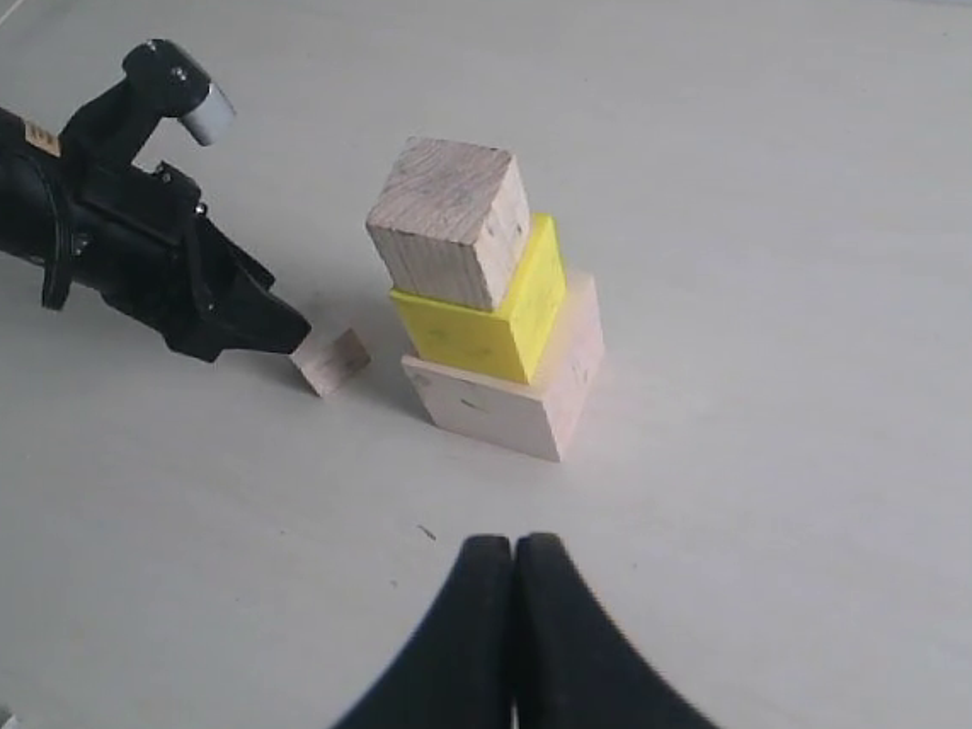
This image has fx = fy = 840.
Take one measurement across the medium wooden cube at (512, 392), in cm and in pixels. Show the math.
Physical span ≈ 10.6 cm
Opposite edges: (443, 428), (604, 346)
Apparent span = √((604 - 443)² + (428 - 346)²) = 181 px
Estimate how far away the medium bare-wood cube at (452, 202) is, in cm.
35.3
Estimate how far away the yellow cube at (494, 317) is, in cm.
42.3
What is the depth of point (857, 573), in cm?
41.6
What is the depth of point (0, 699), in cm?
47.2
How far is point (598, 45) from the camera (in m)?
0.643
